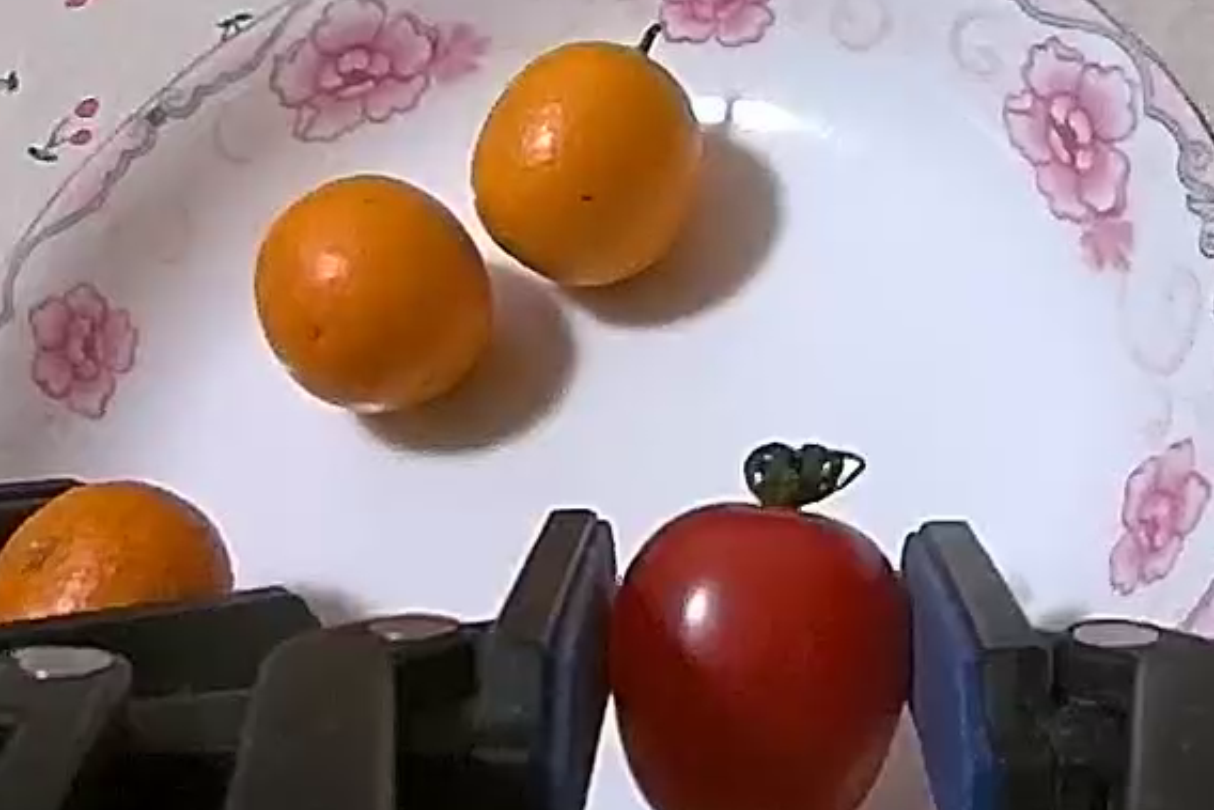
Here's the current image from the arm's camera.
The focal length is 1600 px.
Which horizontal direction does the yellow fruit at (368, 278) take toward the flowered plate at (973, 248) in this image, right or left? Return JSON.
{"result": "right"}
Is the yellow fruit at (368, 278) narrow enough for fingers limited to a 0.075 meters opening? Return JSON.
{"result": true}
